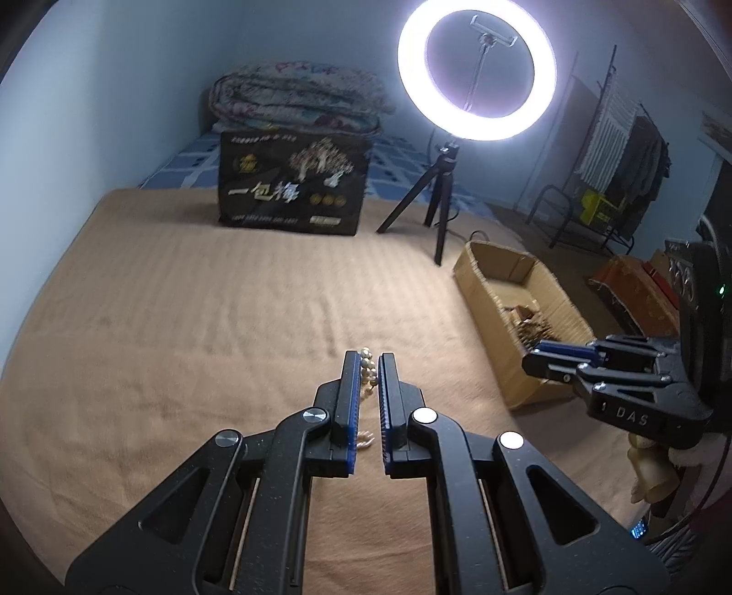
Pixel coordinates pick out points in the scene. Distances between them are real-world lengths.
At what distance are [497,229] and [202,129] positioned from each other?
44.20 inches

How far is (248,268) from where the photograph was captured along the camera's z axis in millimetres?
351

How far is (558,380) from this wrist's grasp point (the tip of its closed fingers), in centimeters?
13.2

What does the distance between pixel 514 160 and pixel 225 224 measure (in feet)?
6.908

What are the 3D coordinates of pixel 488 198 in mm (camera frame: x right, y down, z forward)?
(954, -703, 1992)

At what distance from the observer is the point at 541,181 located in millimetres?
1915

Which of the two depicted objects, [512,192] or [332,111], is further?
[512,192]

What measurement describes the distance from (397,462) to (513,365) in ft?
0.856

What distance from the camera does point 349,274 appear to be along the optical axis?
39.2 centimetres

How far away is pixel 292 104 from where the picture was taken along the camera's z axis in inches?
35.27

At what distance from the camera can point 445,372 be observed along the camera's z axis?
0.985 ft

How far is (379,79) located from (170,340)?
3.706 feet

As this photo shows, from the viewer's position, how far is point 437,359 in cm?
31.2

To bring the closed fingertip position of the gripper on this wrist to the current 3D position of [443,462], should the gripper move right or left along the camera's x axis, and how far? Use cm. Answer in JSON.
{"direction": "right", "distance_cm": 1.9}

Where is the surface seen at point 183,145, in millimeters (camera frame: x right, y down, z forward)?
(-631, -492, 725)

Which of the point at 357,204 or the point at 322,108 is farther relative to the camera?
the point at 322,108

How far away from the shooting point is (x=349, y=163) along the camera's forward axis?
0.411m

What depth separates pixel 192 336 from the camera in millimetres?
254

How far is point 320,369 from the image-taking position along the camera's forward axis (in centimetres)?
27.0

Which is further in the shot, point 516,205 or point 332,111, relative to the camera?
point 516,205

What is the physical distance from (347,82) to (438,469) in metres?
1.163

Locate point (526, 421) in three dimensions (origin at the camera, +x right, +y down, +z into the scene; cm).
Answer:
(18.6, 15.5, 26.5)

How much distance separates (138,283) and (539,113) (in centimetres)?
64.9

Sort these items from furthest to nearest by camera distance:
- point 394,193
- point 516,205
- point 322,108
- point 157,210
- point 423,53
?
point 516,205 → point 322,108 → point 394,193 → point 157,210 → point 423,53

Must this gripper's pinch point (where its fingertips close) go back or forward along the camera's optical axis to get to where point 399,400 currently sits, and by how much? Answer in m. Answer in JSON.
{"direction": "back", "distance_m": 0.041}

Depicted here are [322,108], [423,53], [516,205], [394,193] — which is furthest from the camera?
[516,205]

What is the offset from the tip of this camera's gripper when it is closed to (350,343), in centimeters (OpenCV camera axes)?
(-1.8, 2.4, 17.3)
